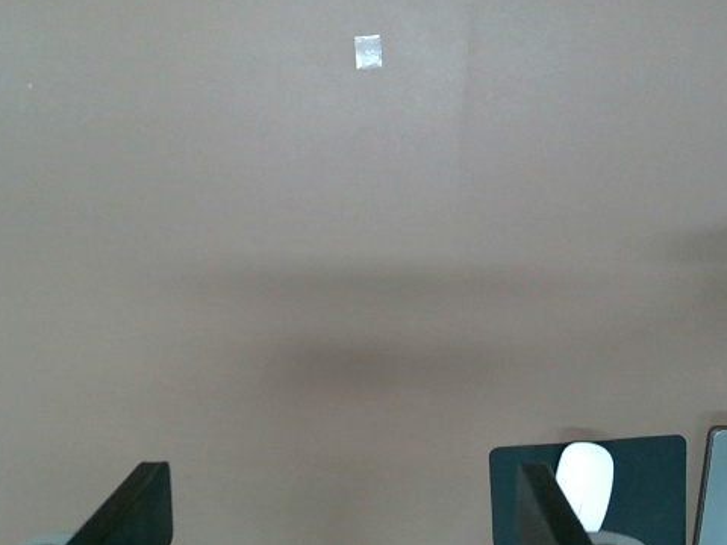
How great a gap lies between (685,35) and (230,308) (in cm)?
50.6

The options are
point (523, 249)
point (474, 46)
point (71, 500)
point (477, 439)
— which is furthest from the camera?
point (71, 500)

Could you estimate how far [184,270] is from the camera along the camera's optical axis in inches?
23.53

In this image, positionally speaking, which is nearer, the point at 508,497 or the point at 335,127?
the point at 335,127

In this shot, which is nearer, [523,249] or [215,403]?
[523,249]

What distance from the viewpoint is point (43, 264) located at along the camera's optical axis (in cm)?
60.5

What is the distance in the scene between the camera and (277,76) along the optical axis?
55.2cm

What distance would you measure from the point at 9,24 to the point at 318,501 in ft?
1.86

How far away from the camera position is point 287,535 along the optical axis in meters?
0.65

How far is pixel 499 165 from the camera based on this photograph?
55.6 centimetres

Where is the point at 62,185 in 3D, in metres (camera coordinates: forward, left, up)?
(0.588, 0.299, 0.087)

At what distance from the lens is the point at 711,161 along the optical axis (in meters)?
0.54

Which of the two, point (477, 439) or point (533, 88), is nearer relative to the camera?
point (533, 88)

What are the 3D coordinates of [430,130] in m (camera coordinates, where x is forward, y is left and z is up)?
(0.553, -0.064, 0.135)

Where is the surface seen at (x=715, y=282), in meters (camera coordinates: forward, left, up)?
(0.567, -0.349, -0.010)

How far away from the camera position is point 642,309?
1.894 ft

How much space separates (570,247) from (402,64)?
0.786ft

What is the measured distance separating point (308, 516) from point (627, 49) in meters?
0.57

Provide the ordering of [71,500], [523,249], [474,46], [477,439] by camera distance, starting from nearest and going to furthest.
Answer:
1. [474,46]
2. [523,249]
3. [477,439]
4. [71,500]

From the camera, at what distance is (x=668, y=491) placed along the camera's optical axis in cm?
61.5

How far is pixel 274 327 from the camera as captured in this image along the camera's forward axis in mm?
604

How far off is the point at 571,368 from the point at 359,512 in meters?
0.27
